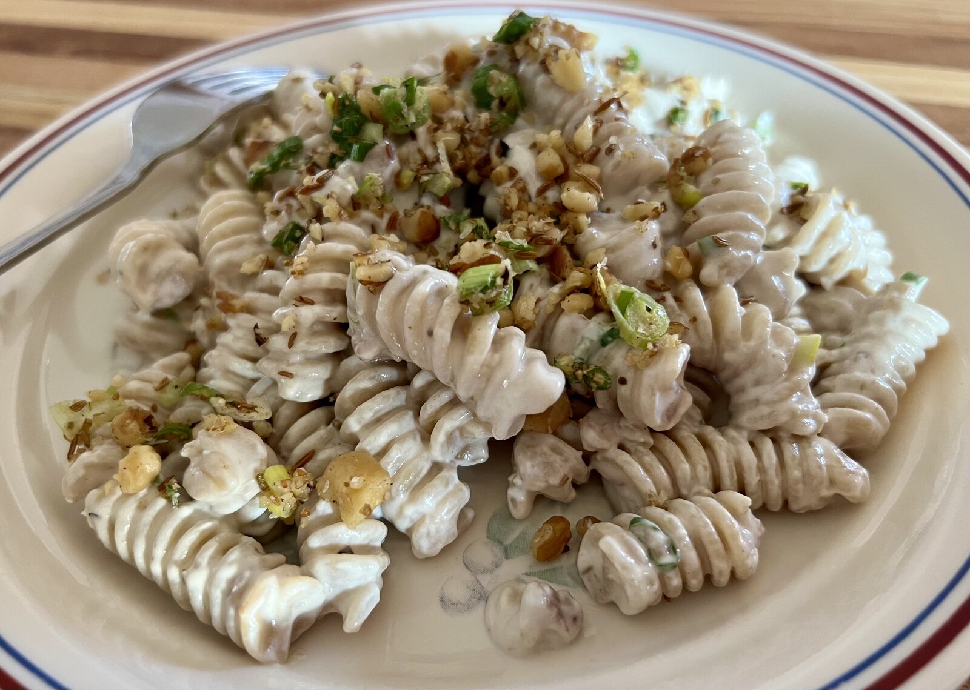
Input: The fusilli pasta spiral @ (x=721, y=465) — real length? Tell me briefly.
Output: Probably 4.6 centimeters.
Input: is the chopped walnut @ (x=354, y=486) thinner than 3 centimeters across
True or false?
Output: true
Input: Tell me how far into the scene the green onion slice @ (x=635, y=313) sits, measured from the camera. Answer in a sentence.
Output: Its depth is about 14.6 centimeters.
